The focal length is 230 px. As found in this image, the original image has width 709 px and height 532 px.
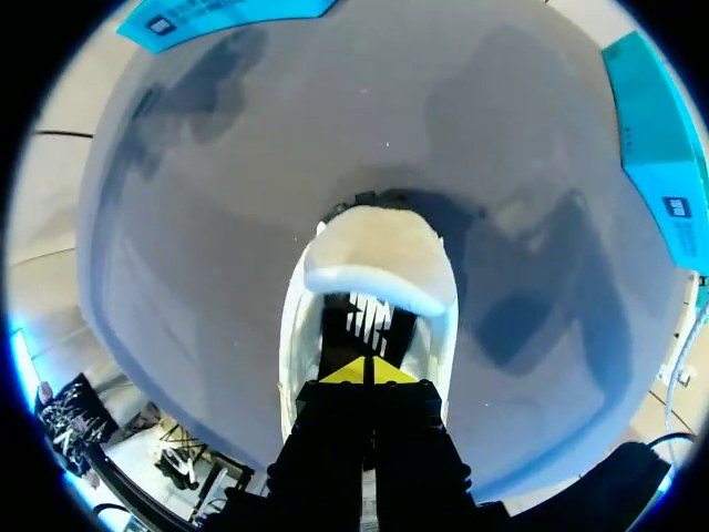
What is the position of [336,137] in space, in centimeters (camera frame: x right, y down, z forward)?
(-2.7, -10.6, 16.0)

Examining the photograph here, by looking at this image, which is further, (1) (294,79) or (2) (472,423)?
(2) (472,423)

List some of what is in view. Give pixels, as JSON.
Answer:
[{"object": "shoe", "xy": [377, 255]}]

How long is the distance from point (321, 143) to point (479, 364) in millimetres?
238

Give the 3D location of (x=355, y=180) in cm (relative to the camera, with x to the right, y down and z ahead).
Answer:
(-1.2, -7.0, 16.7)

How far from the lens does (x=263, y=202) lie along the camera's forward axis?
0.172 m

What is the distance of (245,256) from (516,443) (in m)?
0.414

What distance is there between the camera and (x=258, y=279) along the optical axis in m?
0.185

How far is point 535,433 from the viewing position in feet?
0.703

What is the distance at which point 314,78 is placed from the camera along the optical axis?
0.487ft

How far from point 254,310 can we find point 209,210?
0.104 m

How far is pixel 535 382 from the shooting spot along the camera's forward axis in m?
0.195

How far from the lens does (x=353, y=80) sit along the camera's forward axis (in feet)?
0.488

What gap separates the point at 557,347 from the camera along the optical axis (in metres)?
0.187

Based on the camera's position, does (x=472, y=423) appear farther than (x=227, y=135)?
Yes

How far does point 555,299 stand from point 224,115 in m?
0.374

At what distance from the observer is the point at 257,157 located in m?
0.165

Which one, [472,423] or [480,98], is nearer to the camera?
[480,98]
